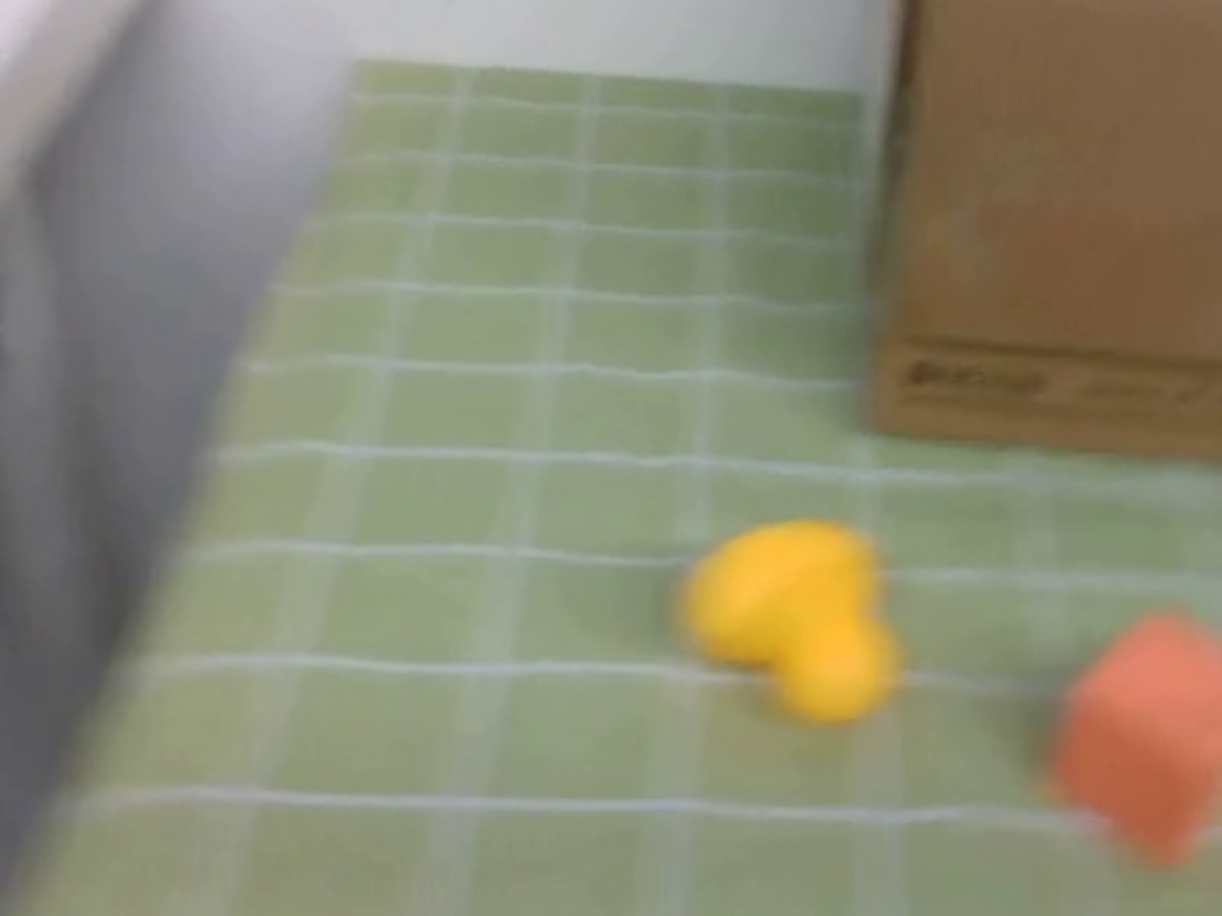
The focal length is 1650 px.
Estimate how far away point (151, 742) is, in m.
0.378
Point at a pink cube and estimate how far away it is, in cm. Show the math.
Pixel: (1168, 715)
Opposite edges: (1101, 816), (1218, 641)
Apparent size = sqrt((1218 - 1101)**2 + (816 - 641)**2) = 211 px
Real size ~ 5.0 cm
Distance = focal length * real size / apparent size = 1650 * 5.0 / 211 = 39.1 cm
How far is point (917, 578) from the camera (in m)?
0.446
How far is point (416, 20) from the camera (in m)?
0.618
